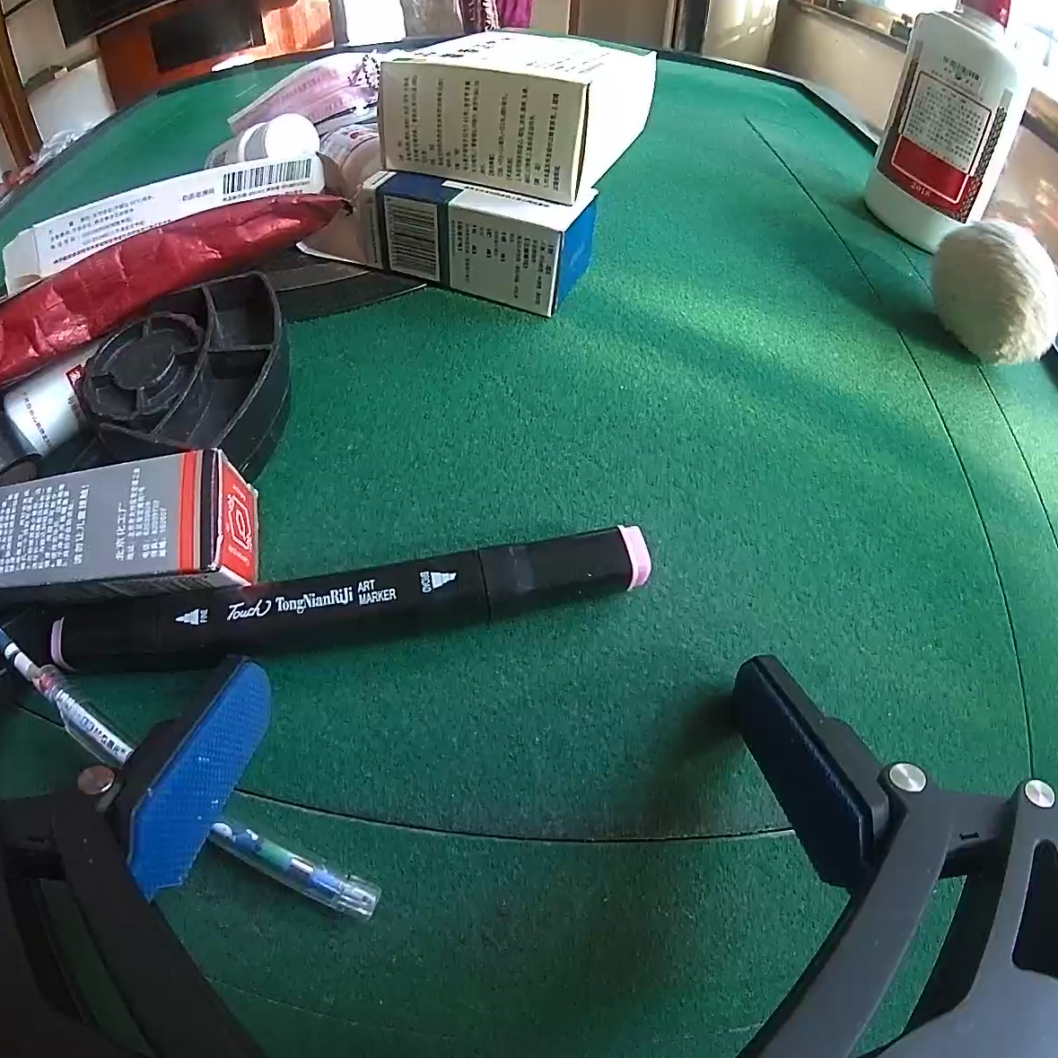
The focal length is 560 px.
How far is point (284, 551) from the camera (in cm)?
12.3
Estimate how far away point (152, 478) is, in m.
0.103
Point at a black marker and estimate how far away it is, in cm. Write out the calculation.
Pixel: (516, 578)
Opposite edges: (345, 573), (355, 638)
Span in the image = √((355 - 345)² + (638 - 573)²) = 66 px
Actual span ≈ 1.3 cm
Depth = focal length · actual span / span in the image = 560 · 1.3 / 66 = 11.0 cm
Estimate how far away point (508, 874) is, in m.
0.085
